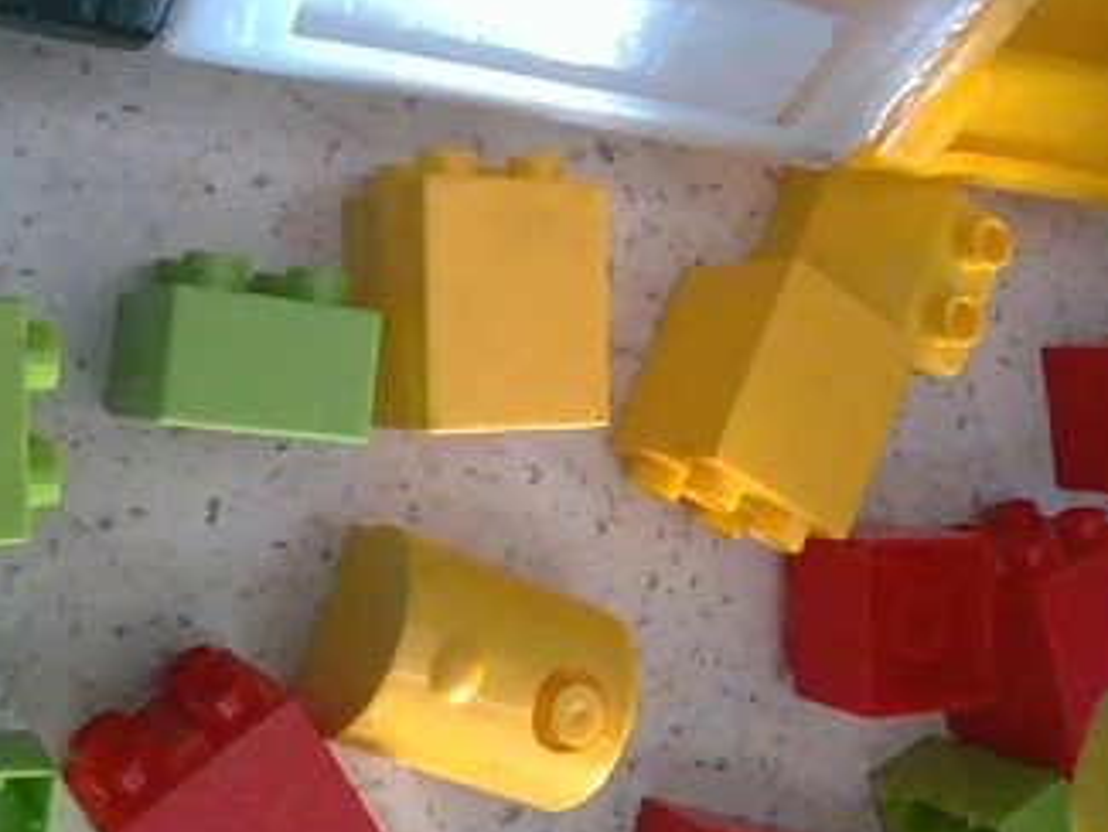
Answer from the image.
Operator: If the photo were a map with north at the top, would the long green brick at (226, 349) be north of the yellow brick at (451, 666)? Answer in JSON.
Robot: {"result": "yes"}
Operator: Sorting the image centre and the long green brick at (226, 349) by x descending, which comes first, the centre or the object? Answer in JSON.
Robot: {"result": "the centre"}
Operator: An instruction says 'move ___ from the long green brick at (226, 349) to reach the yellow brick at (451, 666)' in the camera's view. Which word would make it wrong, right or left? Answer in JSON.
Robot: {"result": "left"}
